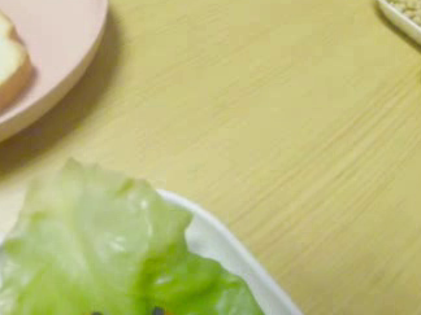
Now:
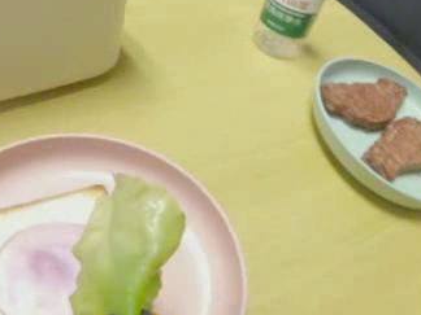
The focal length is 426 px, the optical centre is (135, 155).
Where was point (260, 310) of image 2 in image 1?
[156, 38]
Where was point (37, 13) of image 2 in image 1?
out of view
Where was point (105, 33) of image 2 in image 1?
out of view
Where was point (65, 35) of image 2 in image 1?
out of view
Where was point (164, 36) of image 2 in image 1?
out of view
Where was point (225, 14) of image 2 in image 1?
out of view
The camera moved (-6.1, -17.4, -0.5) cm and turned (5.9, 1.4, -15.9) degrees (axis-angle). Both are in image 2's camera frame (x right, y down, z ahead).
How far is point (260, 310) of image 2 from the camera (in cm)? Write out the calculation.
In image 1: (156, 38)
Lens distortion: too large to triangulate
Estimated depth ~ 26.8 cm
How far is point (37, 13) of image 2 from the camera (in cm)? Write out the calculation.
In image 1: out of view, so can't triangulate
Estimated depth ~ 28.2 cm
